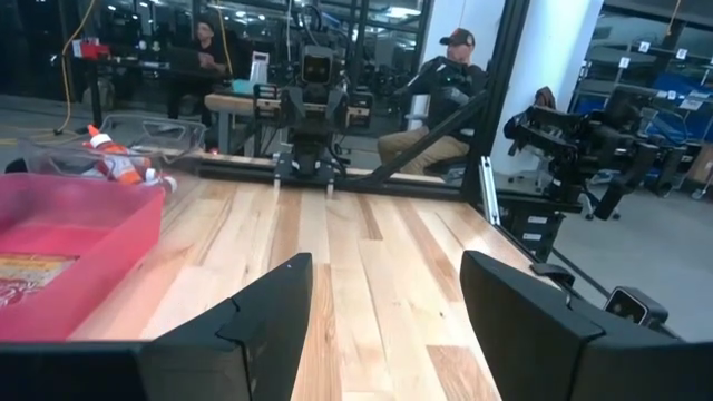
<question>distance camera the point at [97, 369]
(in metres)</question>
<answer>Approximately 0.035 meters</answer>
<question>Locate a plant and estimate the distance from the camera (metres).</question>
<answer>This image doesn't seem to have a plant in it.</answer>
